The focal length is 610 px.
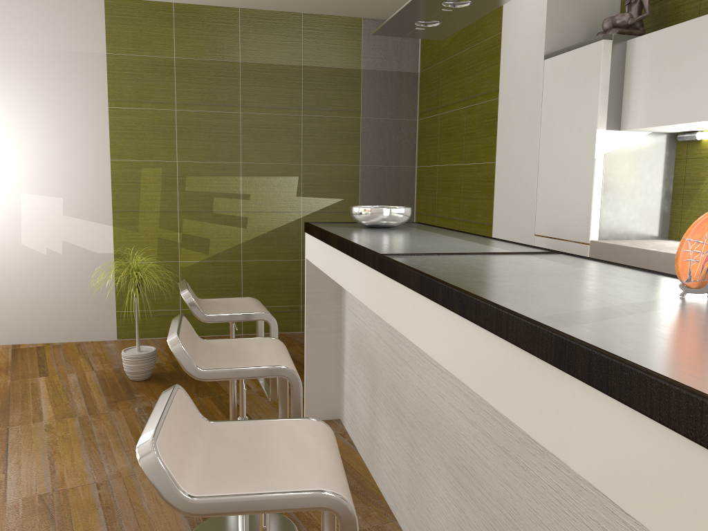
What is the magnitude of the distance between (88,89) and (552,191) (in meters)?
3.64

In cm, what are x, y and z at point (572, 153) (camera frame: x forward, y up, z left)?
(322, 59, -115)

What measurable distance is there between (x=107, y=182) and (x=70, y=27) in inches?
47.8

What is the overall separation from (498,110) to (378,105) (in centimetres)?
162

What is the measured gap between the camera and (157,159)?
5044mm

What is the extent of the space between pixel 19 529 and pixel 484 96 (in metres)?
3.60

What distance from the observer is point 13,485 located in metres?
2.72

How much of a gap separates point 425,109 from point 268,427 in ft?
14.0

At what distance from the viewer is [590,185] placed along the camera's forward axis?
3.07 m

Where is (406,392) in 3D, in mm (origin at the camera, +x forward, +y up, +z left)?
(2340, -484, -202)

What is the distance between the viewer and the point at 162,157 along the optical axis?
5.05 m

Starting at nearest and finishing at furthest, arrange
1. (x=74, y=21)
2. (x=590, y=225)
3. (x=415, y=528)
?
(x=415, y=528)
(x=590, y=225)
(x=74, y=21)

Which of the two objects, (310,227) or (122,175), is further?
(122,175)

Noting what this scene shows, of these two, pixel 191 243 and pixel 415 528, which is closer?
pixel 415 528

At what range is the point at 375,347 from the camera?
9.06ft

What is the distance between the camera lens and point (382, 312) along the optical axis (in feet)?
6.28

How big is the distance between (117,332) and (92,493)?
267 centimetres

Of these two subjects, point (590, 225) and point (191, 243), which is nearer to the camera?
point (590, 225)

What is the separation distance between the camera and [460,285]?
1.40 m

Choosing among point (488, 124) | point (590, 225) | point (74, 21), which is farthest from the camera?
point (74, 21)

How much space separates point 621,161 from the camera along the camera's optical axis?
10.1 ft

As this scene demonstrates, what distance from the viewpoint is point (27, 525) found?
241cm

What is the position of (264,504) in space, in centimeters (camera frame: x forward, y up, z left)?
(122, -48, 18)
